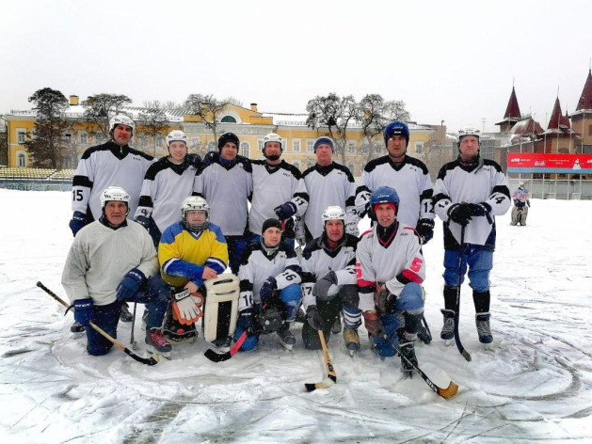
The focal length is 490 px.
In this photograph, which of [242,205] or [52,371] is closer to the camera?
[52,371]

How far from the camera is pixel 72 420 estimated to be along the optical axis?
2850 mm

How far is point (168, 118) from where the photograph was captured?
5615cm

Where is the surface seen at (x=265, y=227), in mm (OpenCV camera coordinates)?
(-258, 45, 4249)

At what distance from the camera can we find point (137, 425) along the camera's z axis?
2774mm

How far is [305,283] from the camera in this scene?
4209mm

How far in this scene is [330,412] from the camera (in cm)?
291

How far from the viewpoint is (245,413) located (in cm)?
291

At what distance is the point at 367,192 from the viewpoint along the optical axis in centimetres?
456

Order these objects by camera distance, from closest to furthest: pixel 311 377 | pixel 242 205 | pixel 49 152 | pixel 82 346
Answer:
1. pixel 311 377
2. pixel 82 346
3. pixel 242 205
4. pixel 49 152

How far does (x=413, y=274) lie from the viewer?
3.73 m

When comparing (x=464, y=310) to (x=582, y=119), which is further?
(x=582, y=119)

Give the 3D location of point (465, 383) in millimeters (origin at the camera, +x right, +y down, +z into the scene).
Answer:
(1174, 1118, 3346)

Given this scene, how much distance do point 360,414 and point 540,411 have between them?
1.10 m

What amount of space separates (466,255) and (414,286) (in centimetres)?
83

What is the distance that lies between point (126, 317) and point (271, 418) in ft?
8.84

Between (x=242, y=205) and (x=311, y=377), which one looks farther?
(x=242, y=205)

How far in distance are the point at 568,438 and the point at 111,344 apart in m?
3.29

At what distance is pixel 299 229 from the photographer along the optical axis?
199 inches

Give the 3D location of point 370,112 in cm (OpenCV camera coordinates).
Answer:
(758, -1116, 4988)

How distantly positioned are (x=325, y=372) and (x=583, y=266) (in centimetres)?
695

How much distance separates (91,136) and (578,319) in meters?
51.0

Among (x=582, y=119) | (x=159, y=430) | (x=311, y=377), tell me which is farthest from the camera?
(x=582, y=119)
